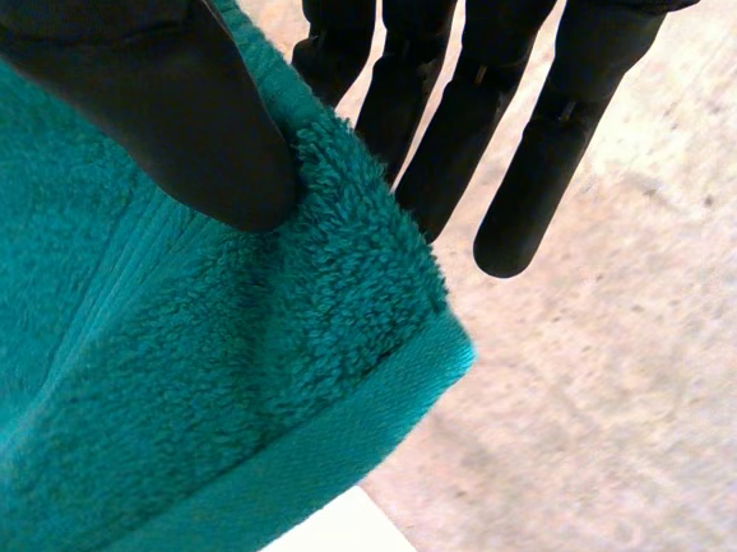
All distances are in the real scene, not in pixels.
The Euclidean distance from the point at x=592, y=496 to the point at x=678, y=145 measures 0.451 meters.
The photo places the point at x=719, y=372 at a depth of 0.608 meters.
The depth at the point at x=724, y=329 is 0.607 meters.
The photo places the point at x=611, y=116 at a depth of 0.649 meters.
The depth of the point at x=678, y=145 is 0.625 meters.
